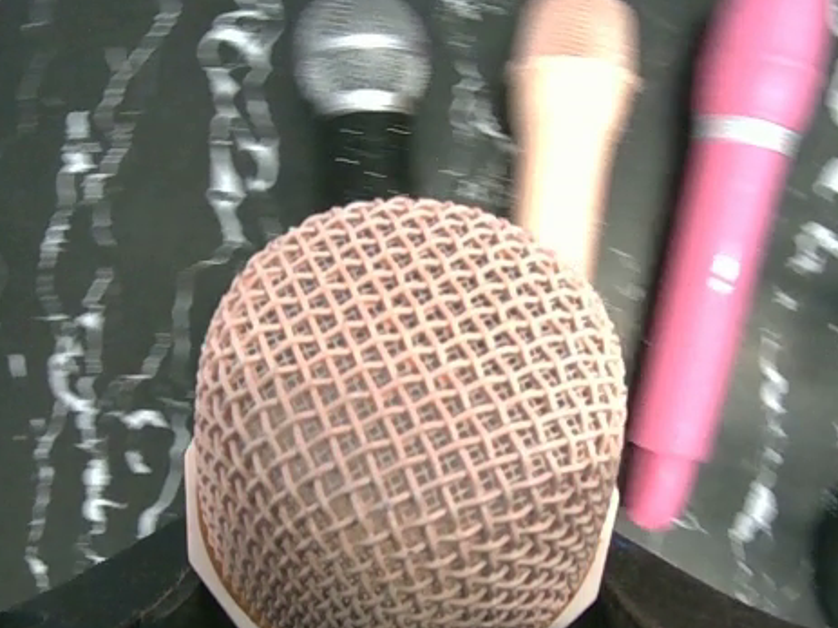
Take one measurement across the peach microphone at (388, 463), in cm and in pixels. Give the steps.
True span ≈ 5.2 cm
Edges: (235, 625), (572, 271)
Span in the image = √((572 − 235)² + (625 − 271)²) = 489 px
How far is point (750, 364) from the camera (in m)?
0.358
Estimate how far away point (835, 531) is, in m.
0.357
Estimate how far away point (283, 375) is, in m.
0.074
